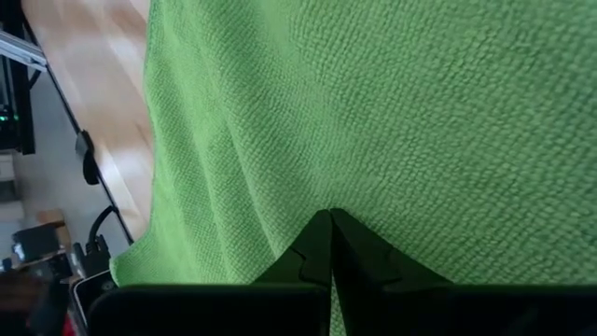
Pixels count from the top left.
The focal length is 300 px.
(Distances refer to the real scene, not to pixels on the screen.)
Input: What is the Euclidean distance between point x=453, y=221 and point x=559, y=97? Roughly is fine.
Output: Straight line: 4 centimeters.
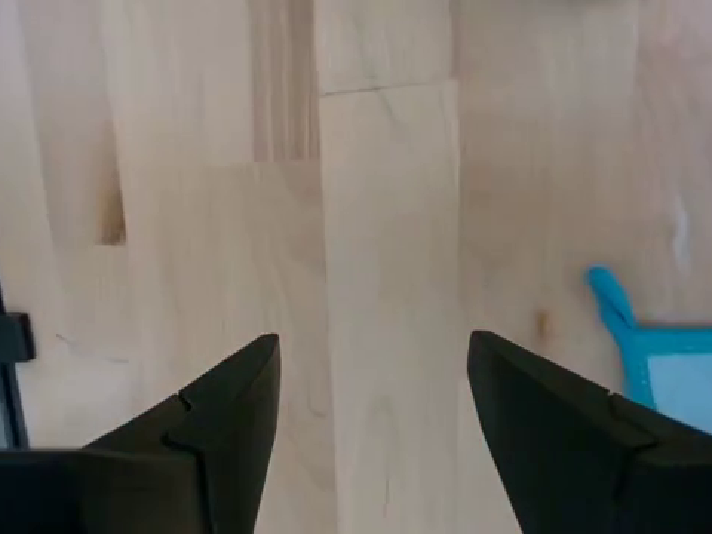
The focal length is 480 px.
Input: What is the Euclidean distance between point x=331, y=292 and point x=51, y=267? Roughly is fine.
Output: Straight line: 14 centimeters.
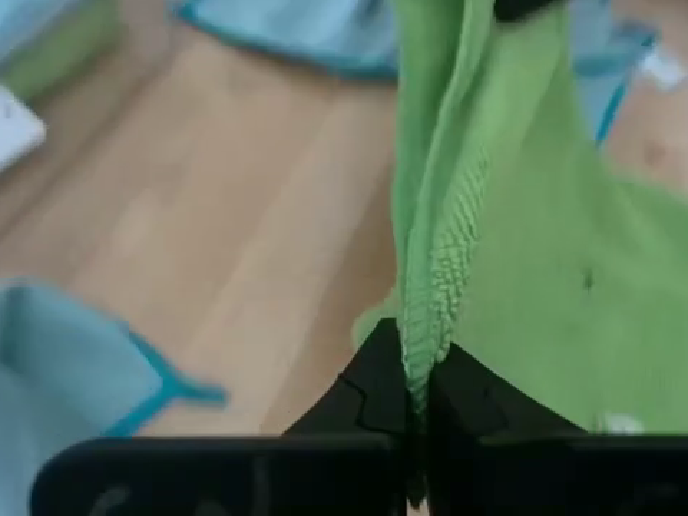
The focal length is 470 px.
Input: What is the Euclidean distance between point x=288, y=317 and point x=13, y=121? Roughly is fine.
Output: Straight line: 17 centimeters.
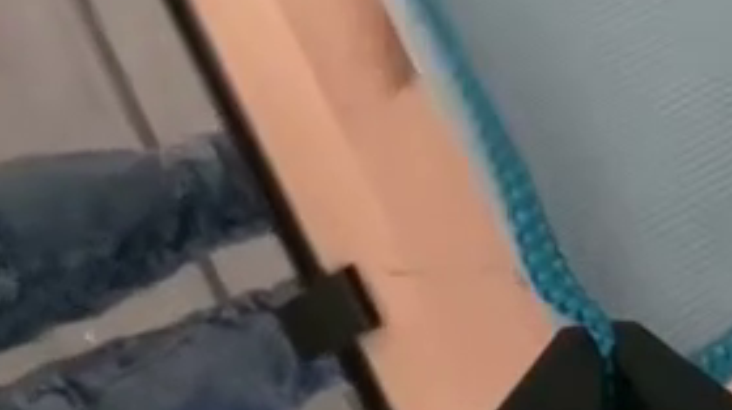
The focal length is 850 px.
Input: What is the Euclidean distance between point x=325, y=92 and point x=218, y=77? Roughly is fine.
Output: Straight line: 6 centimeters.
